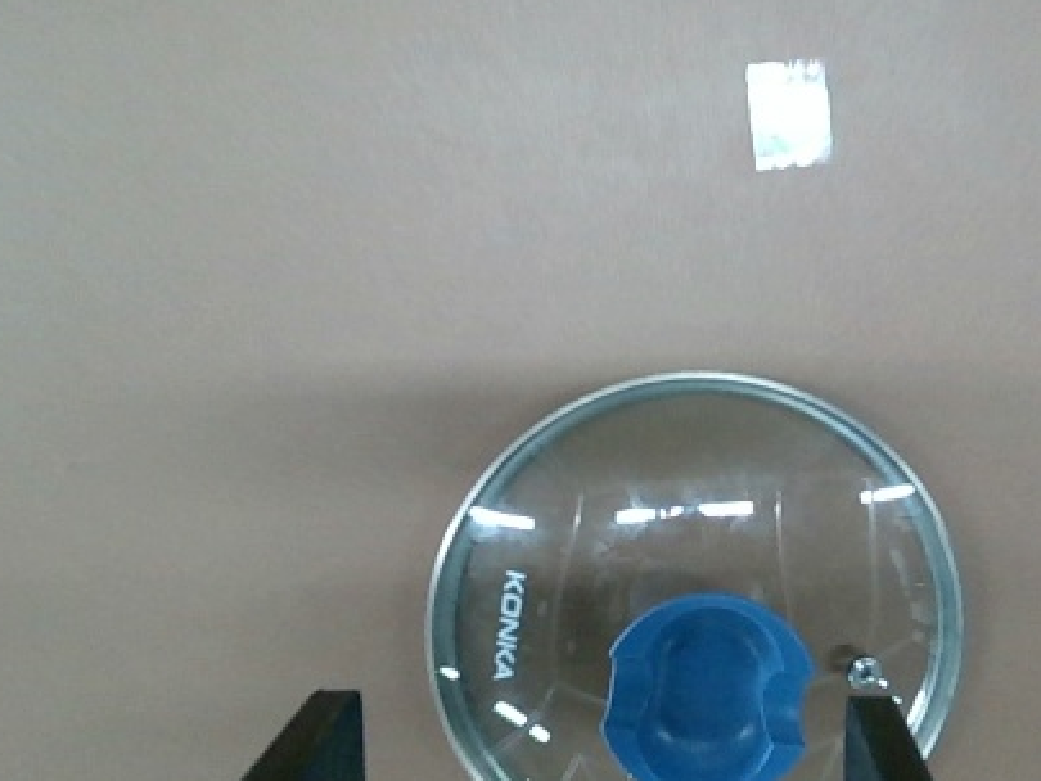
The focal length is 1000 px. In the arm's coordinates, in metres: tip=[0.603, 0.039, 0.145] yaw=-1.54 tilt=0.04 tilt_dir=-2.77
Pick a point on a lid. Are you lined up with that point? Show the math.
Lid: pixel (584, 548)
Spot straight below the gripper: (630, 487)
Gap right in the picture: about -0.016 m
Gap up in the picture: about -0.020 m
Picture right, in the arm's axes = (cos(yaw), sin(yaw)) = (cos(-1.54), sin(-1.54)) = (0.031, -1.000)
Picture up, in the arm's axes = (-sin(yaw), cos(yaw)) = (1.000, 0.031)
Move = gap right * picture right + gap up * picture up = -0.016 * (0.031, -1.000) + (-0.020) * (1.000, 0.031) = (-0.020, 0.015) m
Goal = tip + move = (0.603, 0.039) + (-0.020, 0.015) = (0.583, 0.054) m
Length of the move = sqrt((-0.020)^2 + 0.015^2) = 0.025 m
Lined up (within 0.02 m)? 0.025 >= 0.02, so no
